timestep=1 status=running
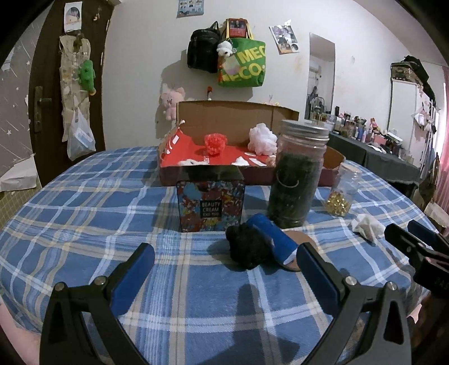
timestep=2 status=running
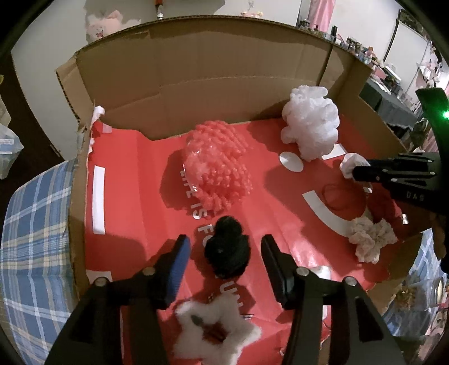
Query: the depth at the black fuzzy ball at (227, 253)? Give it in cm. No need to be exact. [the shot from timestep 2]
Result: 11
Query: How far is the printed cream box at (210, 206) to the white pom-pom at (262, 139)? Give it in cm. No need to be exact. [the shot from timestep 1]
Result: 32
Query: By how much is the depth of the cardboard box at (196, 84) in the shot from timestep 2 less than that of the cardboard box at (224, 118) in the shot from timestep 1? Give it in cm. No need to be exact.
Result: 32
